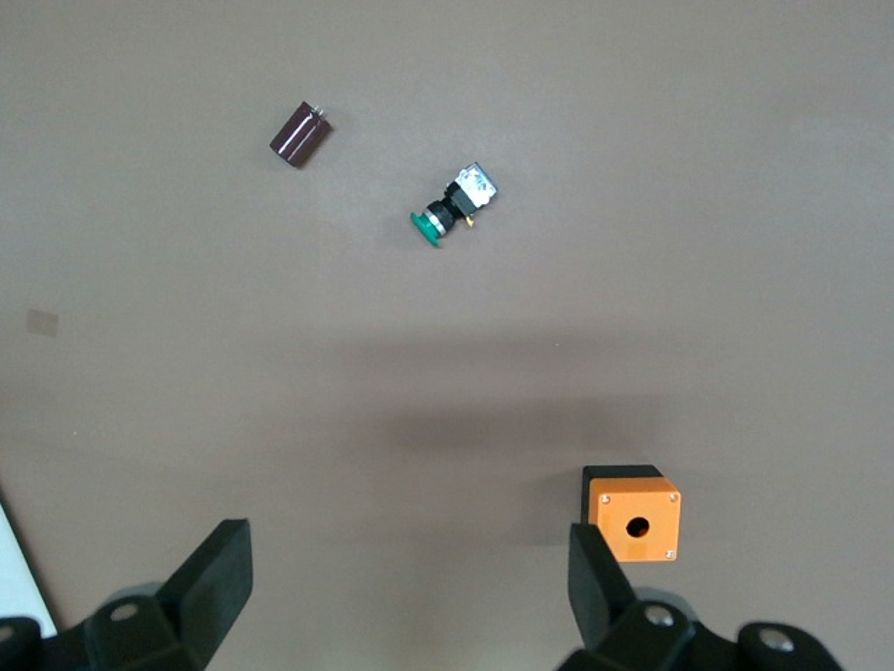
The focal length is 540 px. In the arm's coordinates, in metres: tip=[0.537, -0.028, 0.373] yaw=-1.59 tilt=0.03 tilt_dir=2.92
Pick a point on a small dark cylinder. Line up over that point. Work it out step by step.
Small dark cylinder: at (301, 133)
Spot straight below the gripper: (438, 341)
Error right in the image ≈ -0.118 m
Error up in the image ≈ 0.195 m
Image right, in the arm's axes = (cos(yaw), sin(yaw)) = (cos(-1.59), sin(-1.59)) = (-0.019, -1.000)
Image up, in the arm's axes = (-sin(yaw), cos(yaw)) = (1.000, -0.019)
Move = error right · image right + error up · image up = -0.118 · (-0.019, -1.000) + 0.195 · (1.000, -0.019) = (0.197, 0.114) m
Goal = tip + move = (0.537, -0.028) + (0.197, 0.114) = (0.734, 0.086) m
Distance to move = √(0.197² + 0.114²) = 0.228 m
Lined up before the move (within 0.02 m)? 0.228 ≥ 0.02, so no
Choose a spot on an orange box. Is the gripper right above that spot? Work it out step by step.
Orange box: at (634, 516)
Spot straight below the gripper: (438, 341)
Error right in the image ≈ 0.182 m
Error up in the image ≈ -0.160 m
Image right, in the arm's axes = (cos(yaw), sin(yaw)) = (cos(-1.59), sin(-1.59)) = (-0.019, -1.000)
Image up, in the arm's axes = (-sin(yaw), cos(yaw)) = (1.000, -0.019)
Move = error right · image right + error up · image up = 0.182 · (-0.019, -1.000) + (-0.160) · (1.000, -0.019) = (-0.163, -0.179) m
Goal = tip + move = (0.537, -0.028) + (-0.163, -0.179) = (0.374, -0.207) m
Distance to move = √((-0.163)² + (-0.179)²) = 0.242 m
Lined up (within 0.02 m)? 0.242 ≥ 0.02, so no
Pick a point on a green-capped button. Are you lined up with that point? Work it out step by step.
Green-capped button: at (456, 204)
Spot straight below the gripper: (438, 341)
Error right in the image ≈ 0.019 m
Error up in the image ≈ 0.130 m
Image right, in the arm's axes = (cos(yaw), sin(yaw)) = (cos(-1.59), sin(-1.59)) = (-0.019, -1.000)
Image up, in the arm's axes = (-sin(yaw), cos(yaw)) = (1.000, -0.019)
Move = error right · image right + error up · image up = 0.019 · (-0.019, -1.000) + 0.130 · (1.000, -0.019) = (0.130, -0.021) m
Goal = tip + move = (0.537, -0.028) + (0.130, -0.021) = (0.667, -0.049) m
Distance to move = √(0.130² + (-0.021)²) = 0.132 m
Lined up (within 0.02 m)? 0.132 ≥ 0.02, so no
